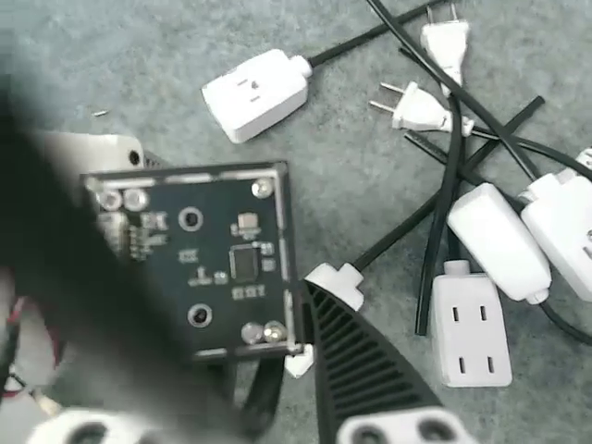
The double-outlet block has a width of 3.1 cm.
Out of the small white plug and the dark circuit board, closest to the camera is the dark circuit board.
The longest visible dimension of the double-outlet block is 5.6 cm.
